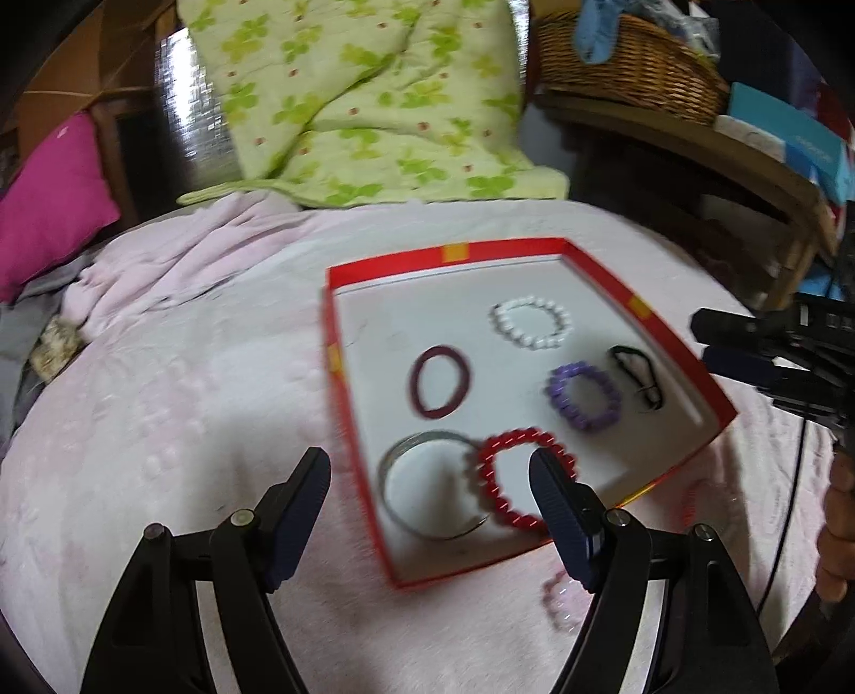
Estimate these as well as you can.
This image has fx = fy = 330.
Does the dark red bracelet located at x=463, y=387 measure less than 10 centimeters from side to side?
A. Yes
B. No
A
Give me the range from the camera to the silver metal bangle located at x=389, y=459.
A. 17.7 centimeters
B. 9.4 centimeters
A
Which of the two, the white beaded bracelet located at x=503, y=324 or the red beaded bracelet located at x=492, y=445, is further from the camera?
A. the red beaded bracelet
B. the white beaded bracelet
B
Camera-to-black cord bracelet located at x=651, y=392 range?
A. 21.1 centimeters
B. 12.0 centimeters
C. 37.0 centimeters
A
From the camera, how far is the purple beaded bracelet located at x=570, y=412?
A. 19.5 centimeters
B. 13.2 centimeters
A
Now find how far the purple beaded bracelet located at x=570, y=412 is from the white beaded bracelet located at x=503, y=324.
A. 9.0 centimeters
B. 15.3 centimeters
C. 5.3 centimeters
A
